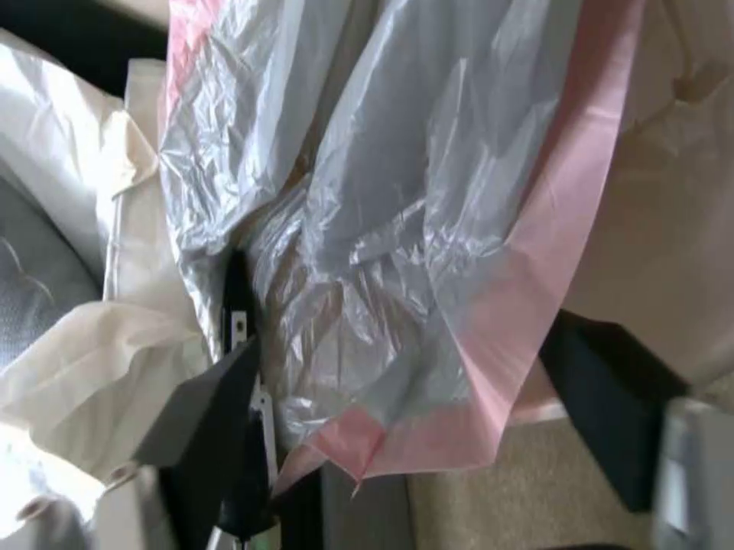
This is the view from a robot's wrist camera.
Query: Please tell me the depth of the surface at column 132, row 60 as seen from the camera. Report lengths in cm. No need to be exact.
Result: Maybe 66 cm.
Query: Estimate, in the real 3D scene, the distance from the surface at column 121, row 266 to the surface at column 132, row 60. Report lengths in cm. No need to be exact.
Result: That's roughly 31 cm.
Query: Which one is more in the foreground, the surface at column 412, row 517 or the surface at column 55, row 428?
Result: The nearer one is the surface at column 55, row 428.
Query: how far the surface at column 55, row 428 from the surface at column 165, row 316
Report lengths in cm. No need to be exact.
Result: Just about 16 cm.
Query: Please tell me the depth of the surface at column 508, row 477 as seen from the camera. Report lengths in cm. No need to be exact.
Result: Somewhere near 53 cm.
